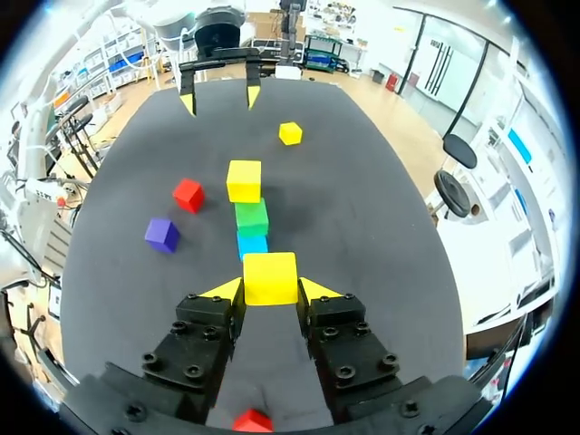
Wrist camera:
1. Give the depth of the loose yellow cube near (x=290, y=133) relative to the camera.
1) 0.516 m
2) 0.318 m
2
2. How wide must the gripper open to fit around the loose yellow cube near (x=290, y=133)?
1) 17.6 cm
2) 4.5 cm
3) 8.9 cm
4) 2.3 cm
2
